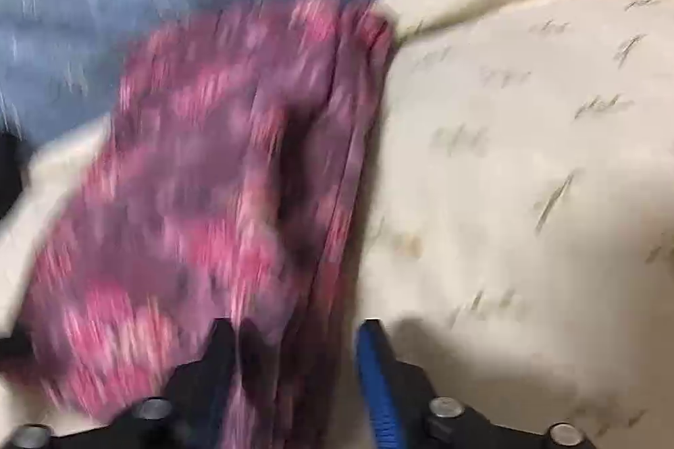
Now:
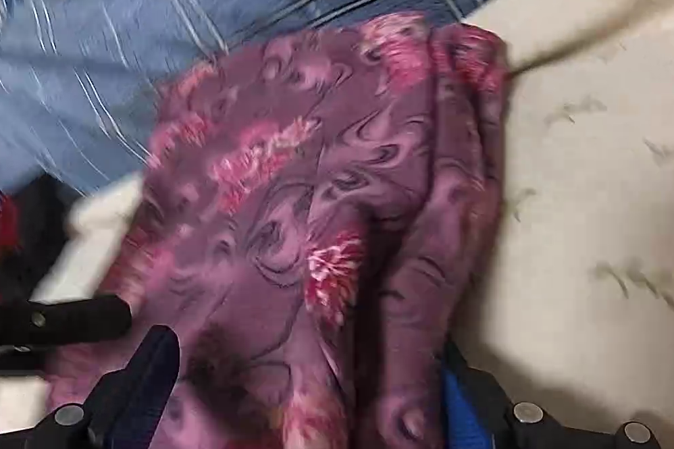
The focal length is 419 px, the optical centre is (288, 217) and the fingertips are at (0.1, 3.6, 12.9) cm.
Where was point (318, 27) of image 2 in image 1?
[261, 2]
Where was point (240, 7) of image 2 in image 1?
out of view
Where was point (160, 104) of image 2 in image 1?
[127, 61]
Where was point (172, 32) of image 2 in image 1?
[145, 2]
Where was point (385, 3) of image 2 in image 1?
out of view
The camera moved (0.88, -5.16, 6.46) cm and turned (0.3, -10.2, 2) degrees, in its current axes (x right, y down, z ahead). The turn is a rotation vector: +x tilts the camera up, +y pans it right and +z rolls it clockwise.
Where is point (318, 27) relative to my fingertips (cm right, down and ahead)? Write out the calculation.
Same point in image 1: (261, 2)
Lens distortion: too large to triangulate
Depth by eye: about 22.5 cm
Right of the camera: about 1.7 cm
Down from the camera: about -11.0 cm
Offset = (right, down, depth) - fingertips = (1.7, -11.0, 22.5) - (0.1, 3.6, 12.9) = (1.6, -14.6, 9.6) cm
If I closed now, would that point be between the fingertips? no
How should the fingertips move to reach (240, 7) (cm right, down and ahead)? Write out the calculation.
Same point in image 1: out of view, so can't triangulate
Depth by eye: about 23.5 cm
Right of the camera: about -3.0 cm
Down from the camera: about -13.0 cm
Offset = (right, down, depth) - fingertips = (-3.0, -13.0, 23.5) - (0.1, 3.6, 12.9) = (-3.1, -16.6, 10.6) cm
If I closed now, would that point be between the fingertips? no
